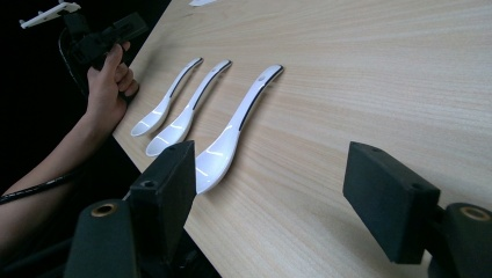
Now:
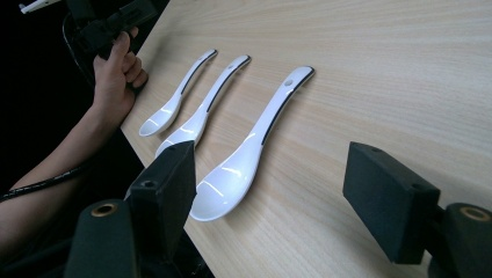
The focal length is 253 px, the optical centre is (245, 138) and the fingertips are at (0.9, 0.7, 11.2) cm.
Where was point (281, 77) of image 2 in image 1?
[256, 75]
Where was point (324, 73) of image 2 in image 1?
[292, 69]
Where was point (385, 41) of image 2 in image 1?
[338, 40]
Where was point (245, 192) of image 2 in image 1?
[225, 172]
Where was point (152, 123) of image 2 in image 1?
[143, 124]
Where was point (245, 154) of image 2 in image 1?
[225, 141]
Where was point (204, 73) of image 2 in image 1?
[191, 78]
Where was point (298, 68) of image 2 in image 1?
[270, 67]
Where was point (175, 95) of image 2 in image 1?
[165, 99]
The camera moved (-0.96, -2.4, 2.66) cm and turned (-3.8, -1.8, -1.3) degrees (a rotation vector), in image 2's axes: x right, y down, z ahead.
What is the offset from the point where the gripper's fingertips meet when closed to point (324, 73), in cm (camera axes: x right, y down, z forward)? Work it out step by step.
Same point in image 1: (292, 69)
Lens distortion: small
Corrected for the turn = (292, 69) rotated by (3.8, 1.8, 1.3) degrees = (303, 51)
Disparity in y = 51 − 73 = -22 px
Pixels from centre = 51 − 138 = -87 px
Depth = (focal length × move down − pixels from centre × move ahead) ÷ disparity = (253 × (-2.4) − (-87) × 2.66) ÷ (-22) = (-607.2 − (-231.42)) ÷ (-22) = -375.78 ÷ (-22) = 17.1 cm
Right of the camera = (x − centre x) × depth ÷ focal length = (324 − 245) × 17.1 ÷ 253 = 5.3 cm
Down from the camera = (y − centre y) × depth ÷ focal length = (73 − 138) × 17.1 ÷ 253 = -4.4 cm
Offset = (right, down, depth) − fingertips = (5.3, -4.4, 17.1) − (0.9, 0.7, 11.2) = (4.4, -5.1, 5.9) cm
Would the fingertips close on that exact spot? no
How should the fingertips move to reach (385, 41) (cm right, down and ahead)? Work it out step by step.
Same point in image 1: (338, 40)
Lens distortion: small
Corrected for the turn = (338, 40) rotated by (3.8, 1.8, 1.3) degrees = (352, 21)
Disparity in x = 352 − 385 = -33 px
Pixels from centre = 352 − 245 = 107 px
Depth = (focal length × move right − pixels from centre × move ahead) ÷ disparity = (253 × (-0.96) − 107 × 2.66) ÷ (-33) = (-242.88 − 284.62) ÷ (-33) = -527.5 ÷ (-33) = 16.0 cm
Right of the camera ≈ 9.0 cm
Down from the camera ≈ -6.3 cm
Offset = (right, down, depth) − fingertips = (9.0, -6.3, 16.0) − (0.9, 0.7, 11.2) = (8.1, -7.0, 4.8) cm
Would the fingertips close on that exact spot? no
